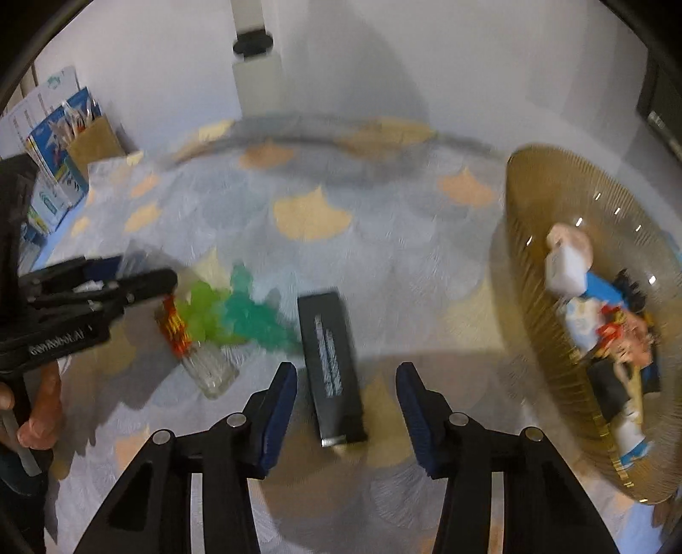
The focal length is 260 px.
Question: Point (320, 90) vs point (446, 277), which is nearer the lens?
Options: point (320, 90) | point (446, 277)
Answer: point (446, 277)

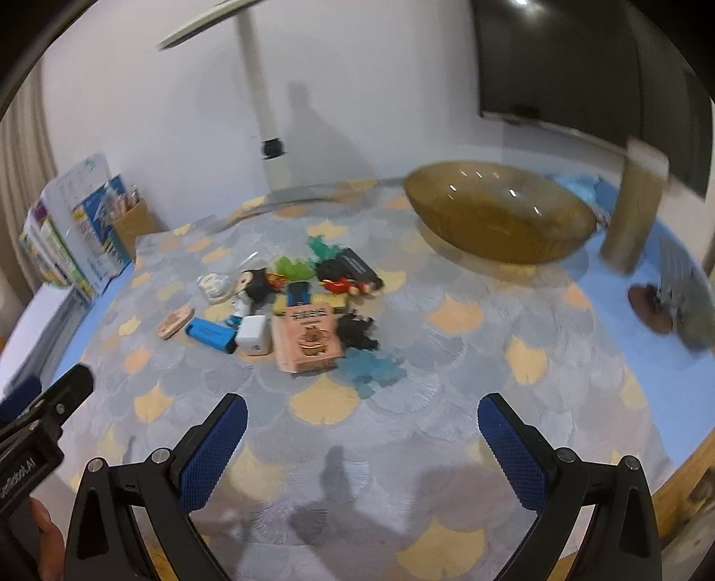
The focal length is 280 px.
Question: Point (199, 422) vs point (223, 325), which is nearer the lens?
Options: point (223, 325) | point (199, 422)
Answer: point (199, 422)

